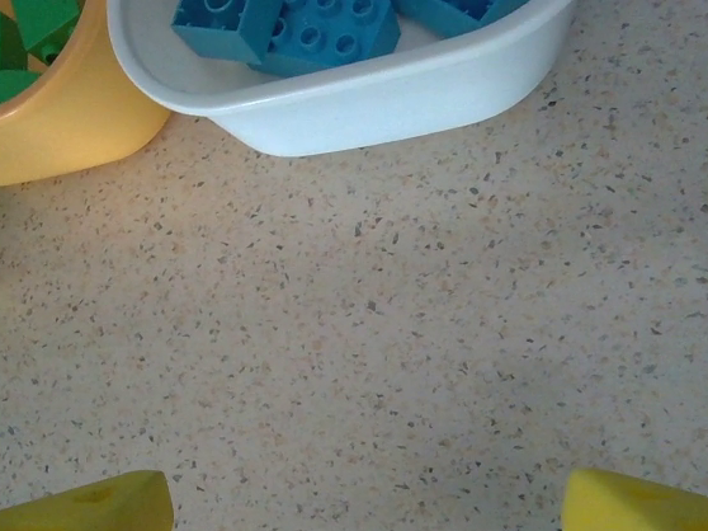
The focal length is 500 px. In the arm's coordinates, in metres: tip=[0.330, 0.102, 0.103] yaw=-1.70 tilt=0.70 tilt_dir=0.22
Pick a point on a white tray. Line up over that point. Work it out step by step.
White tray: at (369, 108)
Where the gripper would land: (437, 451)
Offset right in the image ≈ -0.010 m
Offset up in the image ≈ 0.109 m
Image right, in the arm's axes = (cos(yaw), sin(yaw)) = (cos(-1.70), sin(-1.70)) = (-0.129, -0.992)
Image up, in the arm's axes = (-sin(yaw), cos(yaw)) = (0.992, -0.129)
Move = offset right × image right + offset up × image up = -0.010 × (-0.129, -0.992) + 0.109 × (0.992, -0.129) = (0.109, -0.004) m
Target = tip + move = (0.330, 0.102) + (0.109, -0.004) = (0.439, 0.098) m
Length of the move = √(0.109² + (-0.004)²) = 0.109 m
Lined up before the move (within 0.02 m)? 0.109 ≥ 0.02, so no
